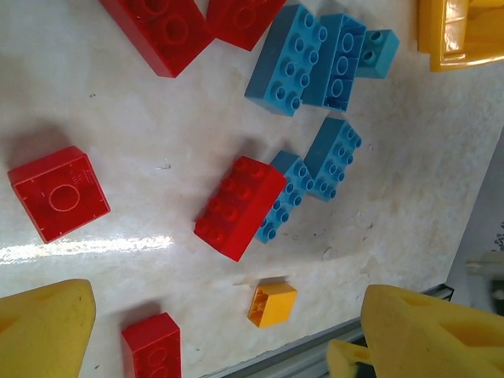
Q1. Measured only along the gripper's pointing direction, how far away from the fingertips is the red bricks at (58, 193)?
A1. 5.9 cm.

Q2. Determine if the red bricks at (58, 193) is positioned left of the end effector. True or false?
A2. True.

